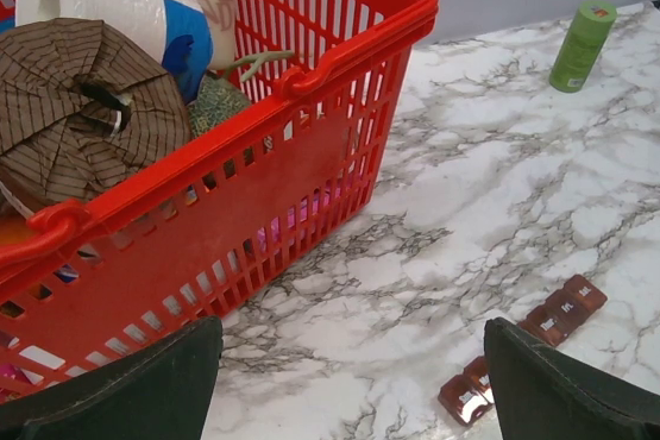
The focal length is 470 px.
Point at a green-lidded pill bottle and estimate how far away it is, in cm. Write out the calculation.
Position in the image: (595, 18)
Endpoints: (565, 38), (598, 53)
Span in the image = sqrt((598 - 565)^2 + (53 - 38)^2) = 36 px
Actual span ≈ 4.7 cm
Depth = focal length * actual span / span in the image = 470 * 4.7 / 36 = 61.4 cm
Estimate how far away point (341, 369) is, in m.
0.437
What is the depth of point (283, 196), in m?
0.373
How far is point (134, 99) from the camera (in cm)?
27.0
